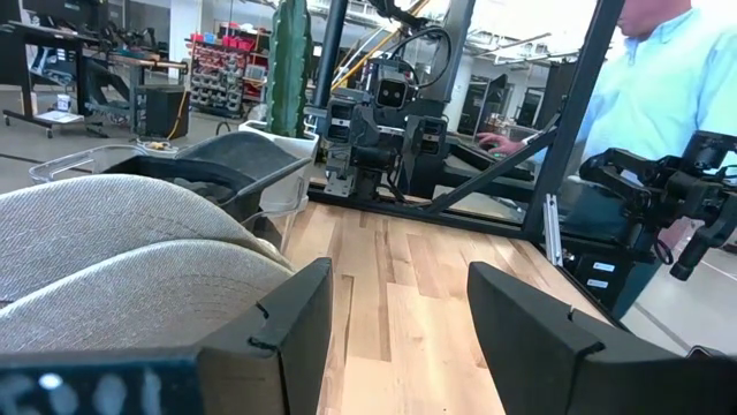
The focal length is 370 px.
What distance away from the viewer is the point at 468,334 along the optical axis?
17.75 inches

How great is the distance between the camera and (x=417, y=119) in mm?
595

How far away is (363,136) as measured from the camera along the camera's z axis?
1.993 ft

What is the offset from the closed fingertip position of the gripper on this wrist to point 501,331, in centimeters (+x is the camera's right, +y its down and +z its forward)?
(2.0, 0.9, -2.4)

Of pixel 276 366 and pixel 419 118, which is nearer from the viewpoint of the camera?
pixel 276 366

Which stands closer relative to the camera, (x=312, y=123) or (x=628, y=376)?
(x=628, y=376)

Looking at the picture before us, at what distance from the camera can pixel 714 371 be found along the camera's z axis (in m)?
0.040

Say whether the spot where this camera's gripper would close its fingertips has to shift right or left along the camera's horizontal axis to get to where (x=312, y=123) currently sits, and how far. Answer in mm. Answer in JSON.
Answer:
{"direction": "left", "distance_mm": 121}

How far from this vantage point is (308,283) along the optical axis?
0.283 ft

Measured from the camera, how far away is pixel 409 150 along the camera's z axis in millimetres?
602

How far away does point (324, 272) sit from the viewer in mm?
94

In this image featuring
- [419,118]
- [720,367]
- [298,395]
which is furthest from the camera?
[419,118]

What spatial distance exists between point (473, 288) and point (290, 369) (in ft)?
0.182

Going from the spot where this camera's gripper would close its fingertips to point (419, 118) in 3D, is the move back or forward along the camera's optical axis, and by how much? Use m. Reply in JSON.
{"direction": "forward", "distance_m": 0.486}

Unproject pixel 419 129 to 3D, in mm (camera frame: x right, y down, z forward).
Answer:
(77, -130, 596)

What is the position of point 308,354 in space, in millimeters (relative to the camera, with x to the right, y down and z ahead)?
(-13, 30, 77)

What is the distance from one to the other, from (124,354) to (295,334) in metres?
0.034

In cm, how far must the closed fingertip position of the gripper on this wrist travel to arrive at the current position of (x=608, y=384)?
6.1

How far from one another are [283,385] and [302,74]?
0.659 metres

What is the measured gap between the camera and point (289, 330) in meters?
0.065

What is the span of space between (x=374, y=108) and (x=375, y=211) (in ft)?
0.963

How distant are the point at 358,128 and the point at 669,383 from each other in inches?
22.96

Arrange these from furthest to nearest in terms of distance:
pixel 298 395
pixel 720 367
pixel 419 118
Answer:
pixel 419 118, pixel 298 395, pixel 720 367

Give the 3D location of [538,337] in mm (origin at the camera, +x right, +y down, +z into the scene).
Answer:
(32, 24, 71)

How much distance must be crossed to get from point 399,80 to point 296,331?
576 mm

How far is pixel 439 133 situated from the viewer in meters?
0.609
